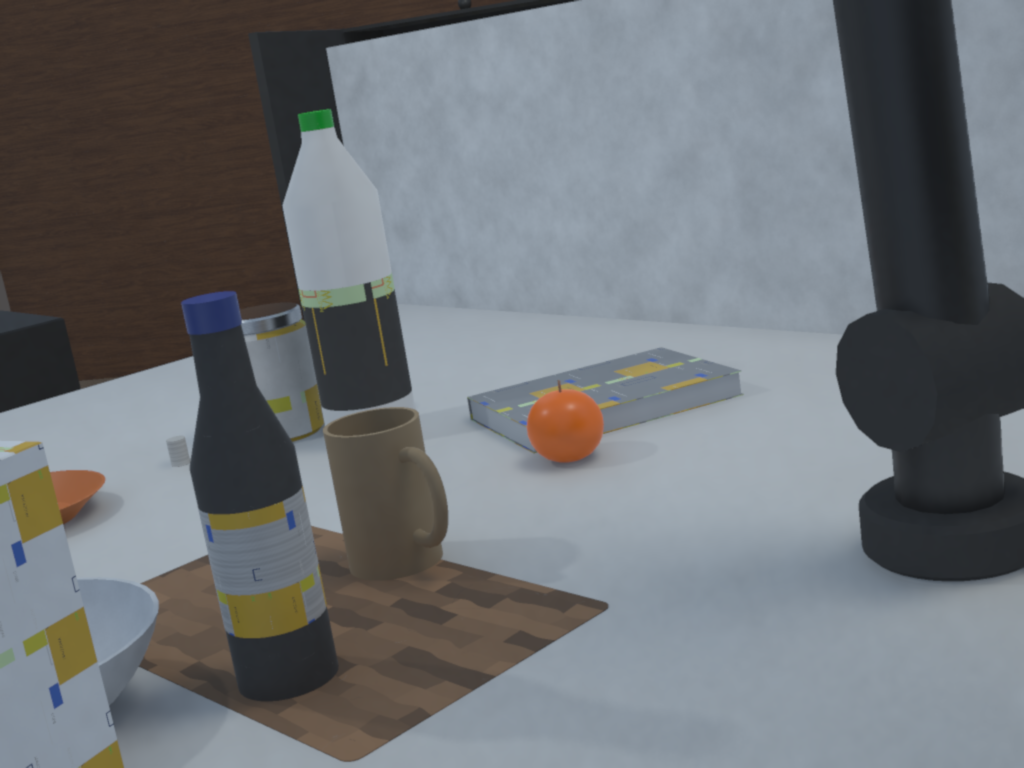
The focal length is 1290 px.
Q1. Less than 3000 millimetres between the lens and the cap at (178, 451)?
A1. yes

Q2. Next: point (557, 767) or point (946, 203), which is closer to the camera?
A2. point (557, 767)

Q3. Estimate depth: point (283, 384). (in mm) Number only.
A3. 1250

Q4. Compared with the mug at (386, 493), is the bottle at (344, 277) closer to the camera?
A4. no

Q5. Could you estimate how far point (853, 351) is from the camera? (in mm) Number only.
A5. 772

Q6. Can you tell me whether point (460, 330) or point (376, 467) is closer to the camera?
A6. point (376, 467)

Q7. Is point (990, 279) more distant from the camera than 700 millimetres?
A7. yes

